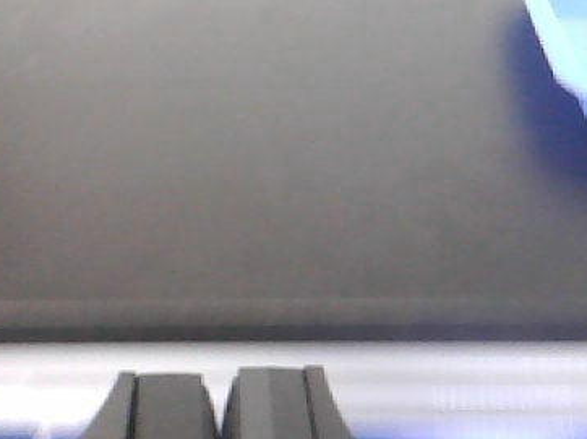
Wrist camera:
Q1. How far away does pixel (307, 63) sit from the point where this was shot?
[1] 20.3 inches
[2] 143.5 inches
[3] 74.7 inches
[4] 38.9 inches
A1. 1

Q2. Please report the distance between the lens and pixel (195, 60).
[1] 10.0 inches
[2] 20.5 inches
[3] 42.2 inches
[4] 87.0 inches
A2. 2

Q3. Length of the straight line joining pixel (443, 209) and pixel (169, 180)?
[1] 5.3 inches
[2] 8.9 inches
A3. 1

